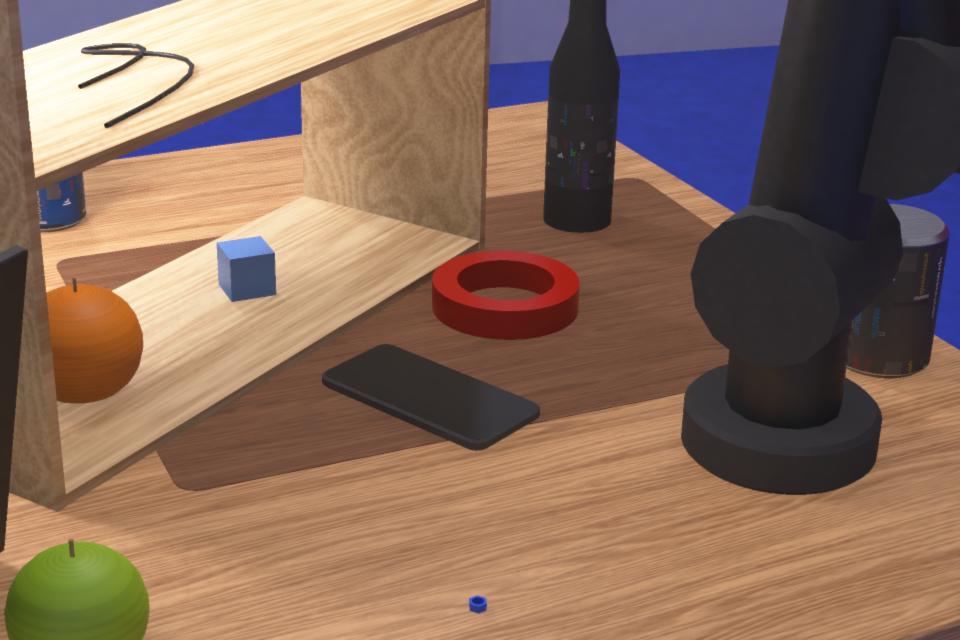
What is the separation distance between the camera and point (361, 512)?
1047 mm

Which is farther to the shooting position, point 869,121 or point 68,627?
point 869,121

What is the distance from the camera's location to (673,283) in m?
1.369

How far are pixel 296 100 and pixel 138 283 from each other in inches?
123.49

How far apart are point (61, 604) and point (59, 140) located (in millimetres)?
297

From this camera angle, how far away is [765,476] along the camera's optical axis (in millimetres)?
1070

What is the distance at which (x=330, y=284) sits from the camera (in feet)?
4.373

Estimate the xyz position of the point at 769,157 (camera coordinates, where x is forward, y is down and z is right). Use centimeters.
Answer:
(102.4, -9.9, 17.6)

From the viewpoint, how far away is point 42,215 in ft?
4.678

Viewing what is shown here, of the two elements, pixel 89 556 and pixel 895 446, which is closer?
pixel 89 556

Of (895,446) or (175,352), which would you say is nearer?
(895,446)

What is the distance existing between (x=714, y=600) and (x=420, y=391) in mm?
291

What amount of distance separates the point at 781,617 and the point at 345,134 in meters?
0.661

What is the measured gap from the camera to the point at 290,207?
1478mm

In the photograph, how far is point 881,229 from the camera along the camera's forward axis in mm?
1064

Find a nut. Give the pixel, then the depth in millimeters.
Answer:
[477, 604], 953 millimeters

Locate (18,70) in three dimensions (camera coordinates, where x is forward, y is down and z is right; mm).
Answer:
(920, -136, -251)

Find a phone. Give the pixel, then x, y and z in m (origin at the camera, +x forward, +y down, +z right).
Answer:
[432,396], at (1.168, 0.053, -0.033)

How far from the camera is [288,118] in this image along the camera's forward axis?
427.6 centimetres
